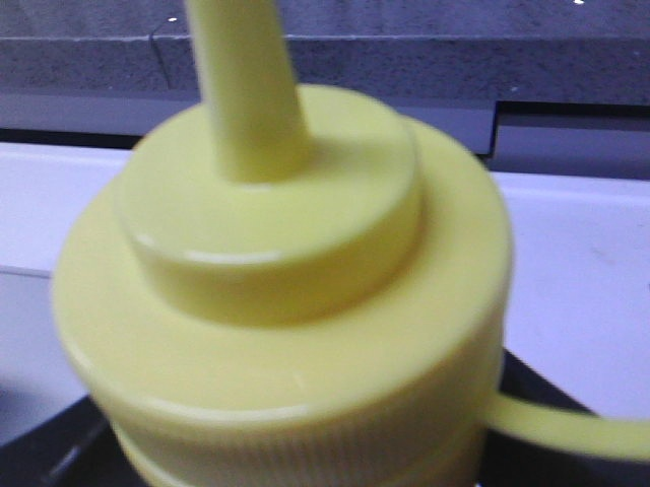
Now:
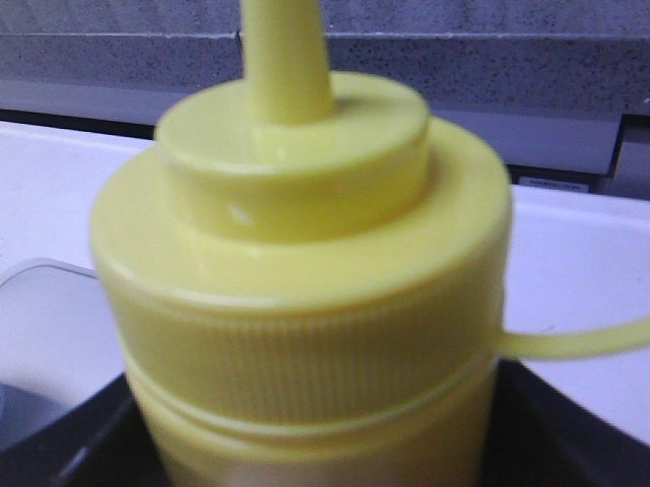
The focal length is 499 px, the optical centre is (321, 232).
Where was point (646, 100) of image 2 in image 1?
[513, 89]
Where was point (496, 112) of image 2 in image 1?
[395, 104]
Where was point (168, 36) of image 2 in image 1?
[76, 39]
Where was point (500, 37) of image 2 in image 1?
[395, 38]
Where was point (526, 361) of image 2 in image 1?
hidden
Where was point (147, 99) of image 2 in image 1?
[51, 105]
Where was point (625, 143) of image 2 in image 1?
[500, 126]
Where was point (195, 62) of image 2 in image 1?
[106, 64]
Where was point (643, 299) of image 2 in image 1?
[524, 250]
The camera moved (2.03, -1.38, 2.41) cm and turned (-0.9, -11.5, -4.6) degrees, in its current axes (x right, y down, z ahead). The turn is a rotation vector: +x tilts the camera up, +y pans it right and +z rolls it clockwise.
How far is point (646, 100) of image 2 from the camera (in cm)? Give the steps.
Match in image 1: (513, 89)
Lens distortion: small
With the camera's turn undone = (513, 89) rotated by (0.9, 11.5, 4.6) degrees = (654, 86)
Disparity in y = 86 - 100 = -14 px
Pixels from centre = 86 - 232 = -146 px
Depth = (focal length * move down - pixels from centre * move ahead) / disparity = (499 * (-1.38) - (-146) * 2.41) / (-14) = (-688.62 - (-351.86)) / (-14) = -336.76 / (-14) = 24.1 cm
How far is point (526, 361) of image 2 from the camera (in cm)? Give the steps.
Match in image 1: hidden, so can't triangulate
Depth by eye ≈ 22.7 cm
